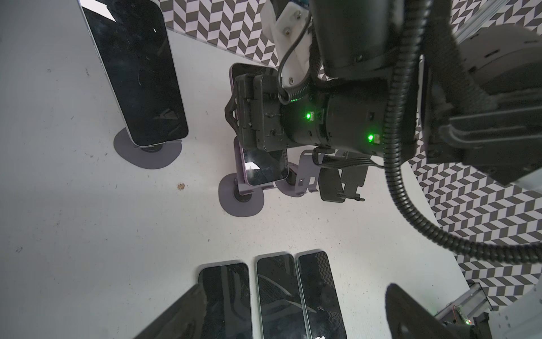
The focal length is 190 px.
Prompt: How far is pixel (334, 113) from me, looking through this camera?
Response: around 14.7 cm

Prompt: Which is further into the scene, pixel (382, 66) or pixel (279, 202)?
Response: pixel (279, 202)

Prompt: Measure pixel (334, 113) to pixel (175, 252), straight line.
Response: around 26.6 cm

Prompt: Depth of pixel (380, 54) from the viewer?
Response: around 11.0 cm

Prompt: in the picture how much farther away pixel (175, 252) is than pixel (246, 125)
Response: around 6.6 cm

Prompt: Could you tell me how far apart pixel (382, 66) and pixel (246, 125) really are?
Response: around 13.1 cm

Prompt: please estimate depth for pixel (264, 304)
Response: around 28.3 cm

